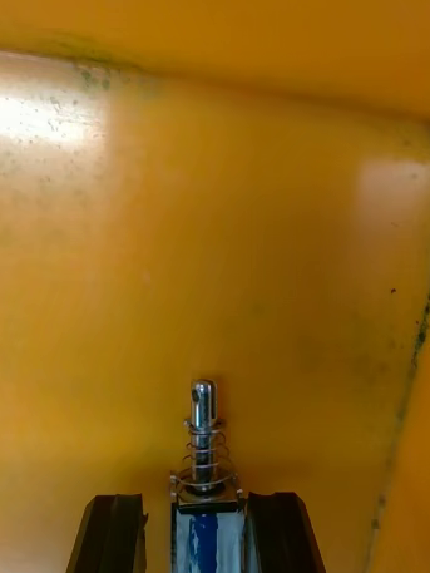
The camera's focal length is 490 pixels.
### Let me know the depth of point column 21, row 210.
Maybe 3.9 in.

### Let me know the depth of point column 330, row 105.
Maybe 3.9 in.

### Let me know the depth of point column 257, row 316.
Maybe 4.3 in.

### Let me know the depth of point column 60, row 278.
Maybe 4.1 in.

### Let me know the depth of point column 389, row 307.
Maybe 4.4 in.

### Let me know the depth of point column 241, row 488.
Maybe 4.6 in.

